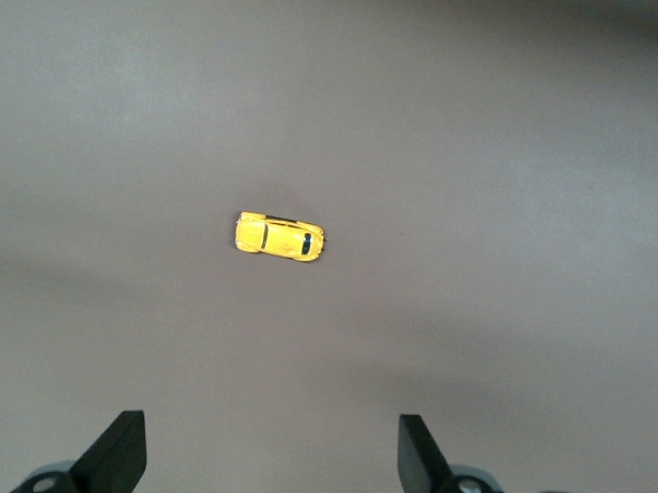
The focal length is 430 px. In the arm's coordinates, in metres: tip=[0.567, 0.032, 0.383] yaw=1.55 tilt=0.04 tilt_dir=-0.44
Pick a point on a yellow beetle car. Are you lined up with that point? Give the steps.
Yellow beetle car: pixel (272, 235)
Going straight down, the gripper lands at: (297, 266)
Offset right in the picture ~ -0.027 m
Offset up in the picture ~ 0.042 m
Picture right, in the arm's axes = (cos(yaw), sin(yaw)) = (cos(1.55), sin(1.55)) = (0.021, 1.000)
Picture up, in the arm's axes = (-sin(yaw), cos(yaw)) = (-1.000, 0.021)
Move = offset right * picture right + offset up * picture up = -0.027 * (0.021, 1.000) + 0.042 * (-1.000, 0.021) = (-0.043, -0.026) m
Target = tip + move = (0.567, 0.032) + (-0.043, -0.026) = (0.524, 0.006) m
Length of the move = sqrt((-0.043)**2 + (-0.026)**2) = 0.050 m
Lined up (within 0.02 m)? 0.050 >= 0.02, so no
